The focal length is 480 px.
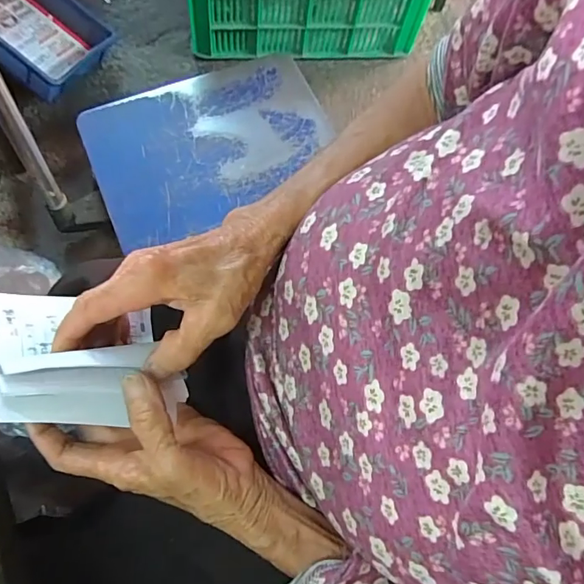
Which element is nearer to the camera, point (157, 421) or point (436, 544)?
point (436, 544)

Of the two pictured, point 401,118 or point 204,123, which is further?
point 204,123

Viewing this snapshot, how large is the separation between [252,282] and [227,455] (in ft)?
0.33

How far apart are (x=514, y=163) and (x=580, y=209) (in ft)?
0.15

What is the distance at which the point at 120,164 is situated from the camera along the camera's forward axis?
1057 millimetres

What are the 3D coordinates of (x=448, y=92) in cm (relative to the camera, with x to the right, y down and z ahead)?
(9.3, -11.8, 33.1)

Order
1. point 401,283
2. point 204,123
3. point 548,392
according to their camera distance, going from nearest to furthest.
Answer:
point 548,392 < point 401,283 < point 204,123

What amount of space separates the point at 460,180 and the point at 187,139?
0.95 metres

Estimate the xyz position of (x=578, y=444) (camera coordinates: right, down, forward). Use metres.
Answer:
(0.099, 0.055, 0.175)

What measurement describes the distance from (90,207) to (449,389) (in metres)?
1.04

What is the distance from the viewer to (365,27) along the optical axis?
1368 millimetres

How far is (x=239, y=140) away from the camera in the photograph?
3.616 ft

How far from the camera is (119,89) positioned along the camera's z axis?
1362 millimetres

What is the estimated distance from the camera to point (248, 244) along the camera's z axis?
280 millimetres

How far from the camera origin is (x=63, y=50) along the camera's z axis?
1.34 m

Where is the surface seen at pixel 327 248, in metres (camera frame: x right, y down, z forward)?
(0.017, -0.021, 0.267)

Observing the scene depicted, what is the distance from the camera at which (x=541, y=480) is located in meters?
0.18

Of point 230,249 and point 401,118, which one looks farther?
point 401,118

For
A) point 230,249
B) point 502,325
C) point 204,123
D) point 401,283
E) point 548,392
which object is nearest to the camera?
point 548,392

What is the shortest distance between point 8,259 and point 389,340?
41.37 inches

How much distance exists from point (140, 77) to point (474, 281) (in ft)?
4.65

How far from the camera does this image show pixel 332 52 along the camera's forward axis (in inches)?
55.94

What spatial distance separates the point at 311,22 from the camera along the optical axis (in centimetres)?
134.2
